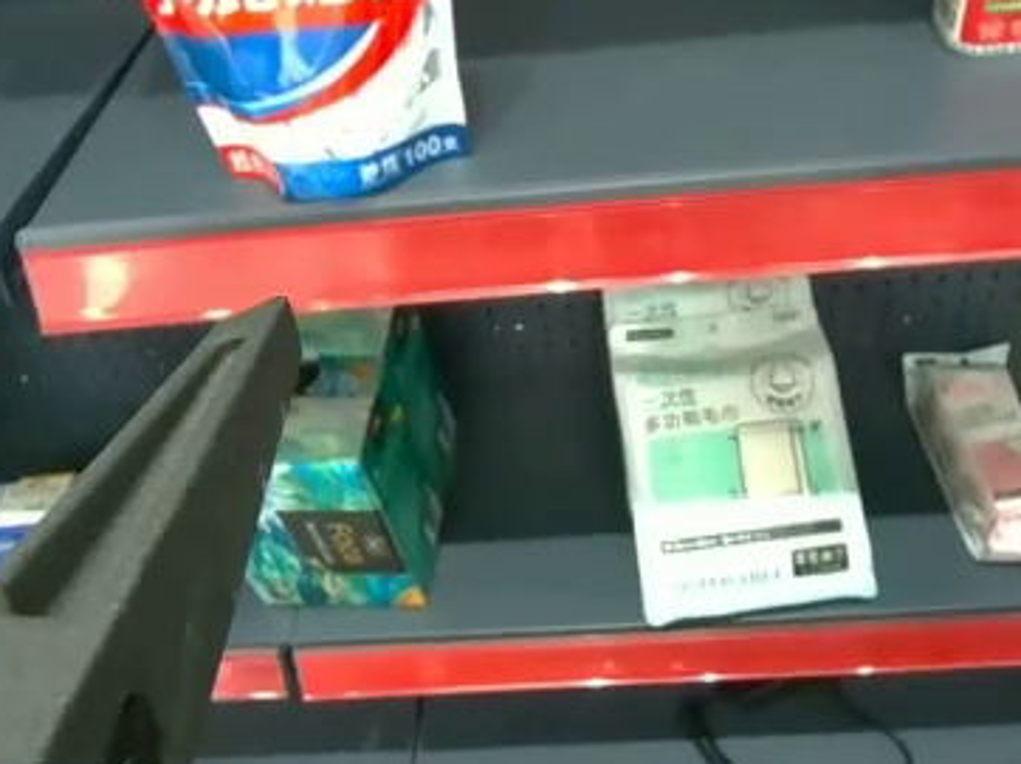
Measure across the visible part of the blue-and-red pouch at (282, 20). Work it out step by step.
Real size ~ 12.5 cm
Edges: (162, 33), (451, 4)
Apparent size = sqrt((451 - 162)**2 + (33 - 4)**2) = 290 px
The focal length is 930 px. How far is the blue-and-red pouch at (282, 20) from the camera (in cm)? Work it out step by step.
Distance = focal length * real size / apparent size = 930 * 12.5 / 290 = 40.1 cm
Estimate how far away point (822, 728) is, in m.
1.044
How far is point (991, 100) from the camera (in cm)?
41.1
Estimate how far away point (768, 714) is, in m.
1.059
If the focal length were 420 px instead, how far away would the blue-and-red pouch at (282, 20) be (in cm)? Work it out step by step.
Distance = focal length * real size / apparent size = 420 * 12.5 / 290 = 18.1 cm
